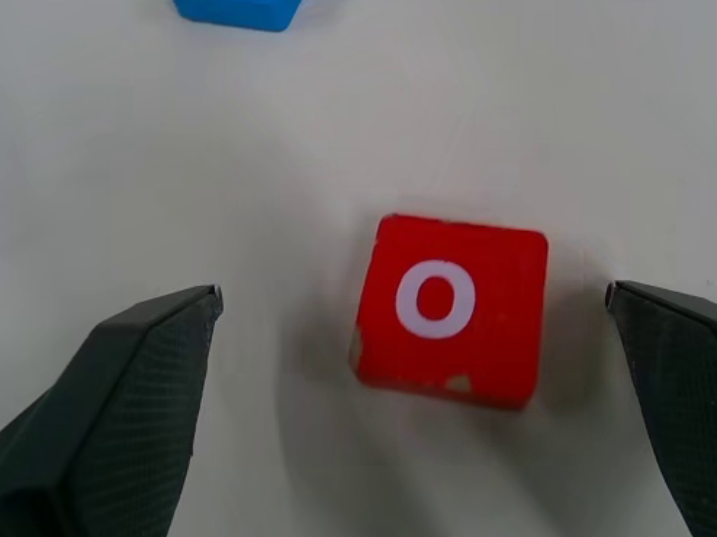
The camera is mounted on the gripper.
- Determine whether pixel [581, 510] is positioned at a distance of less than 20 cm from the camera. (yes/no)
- Yes
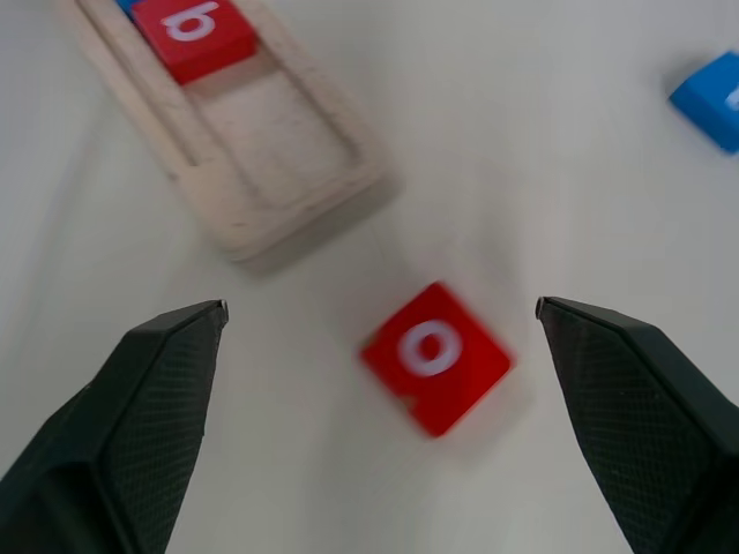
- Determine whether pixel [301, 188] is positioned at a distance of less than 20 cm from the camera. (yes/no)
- Yes
